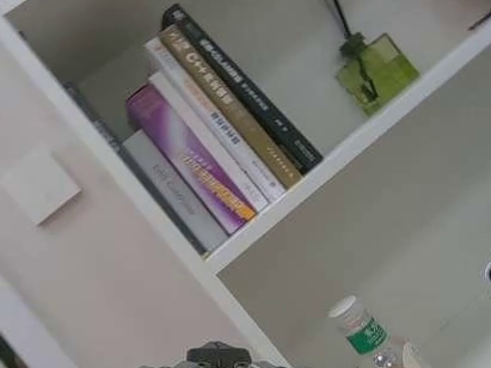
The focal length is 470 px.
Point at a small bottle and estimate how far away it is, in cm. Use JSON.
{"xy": [378, 71], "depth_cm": 75.2}
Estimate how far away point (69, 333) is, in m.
0.702
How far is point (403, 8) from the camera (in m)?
0.807
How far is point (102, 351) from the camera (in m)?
0.705
